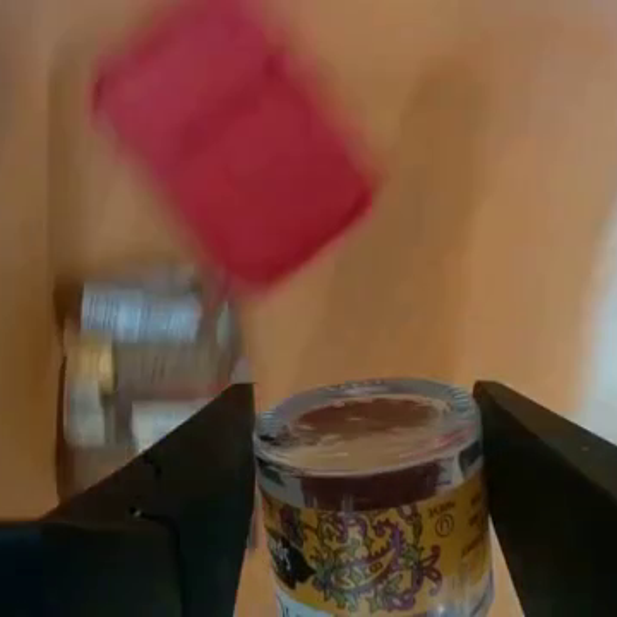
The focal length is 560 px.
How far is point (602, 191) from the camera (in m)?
0.243
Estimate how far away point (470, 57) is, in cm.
22.2
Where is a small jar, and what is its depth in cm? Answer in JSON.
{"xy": [369, 444], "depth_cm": 8.5}
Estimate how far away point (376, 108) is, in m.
0.218
